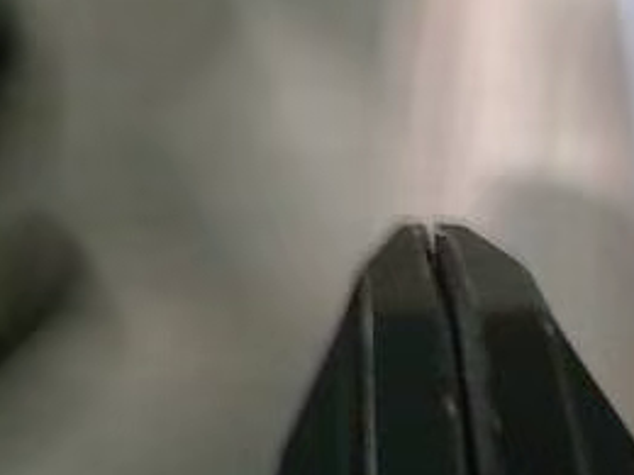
- the surface at (452, 417) range from camera (centimetres): 7.6
- the surface at (488, 8)/the surface at (513, 332) farther from lens: surface at (488, 8)
- the surface at (496, 420) depth value (centimetres): 7.5
- depth to the surface at (552, 188) (centimetres): 14.3
- the surface at (425, 298) observed depth (centimetres): 8.4
